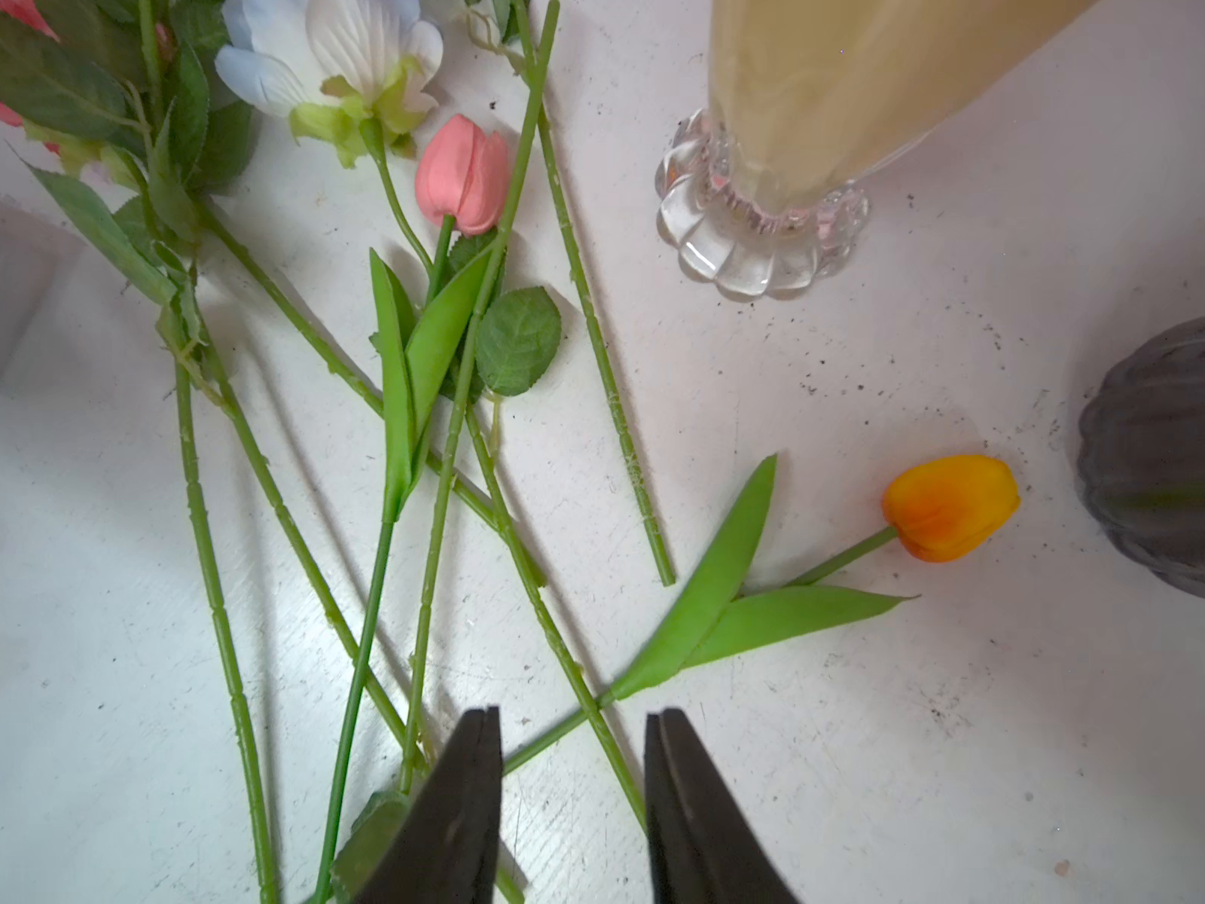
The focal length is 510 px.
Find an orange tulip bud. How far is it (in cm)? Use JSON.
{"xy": [953, 505], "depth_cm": 18.9}
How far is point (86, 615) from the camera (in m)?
0.232
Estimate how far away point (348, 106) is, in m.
0.208
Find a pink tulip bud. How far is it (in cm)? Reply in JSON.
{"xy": [464, 178], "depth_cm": 21.0}
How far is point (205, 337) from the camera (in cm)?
22.1
